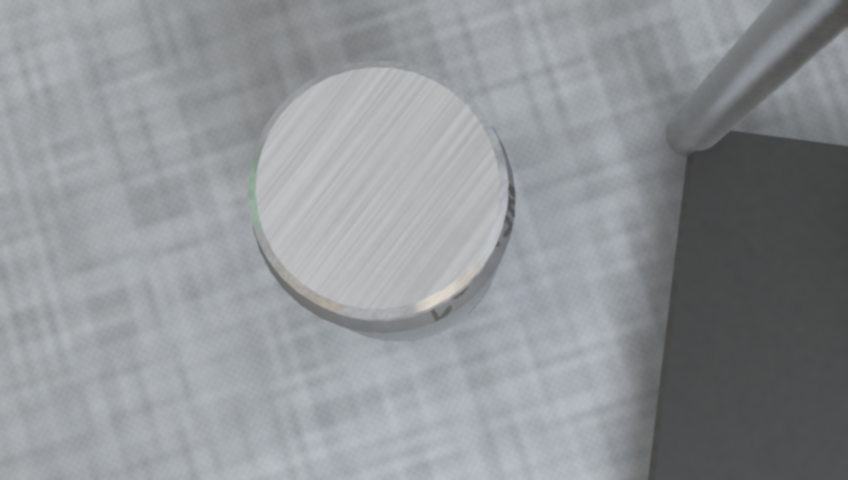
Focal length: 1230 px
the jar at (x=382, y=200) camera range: 10.2 inches
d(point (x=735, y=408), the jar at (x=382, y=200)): 5.6 inches
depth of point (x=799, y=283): 13.9 inches
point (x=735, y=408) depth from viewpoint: 13.7 inches
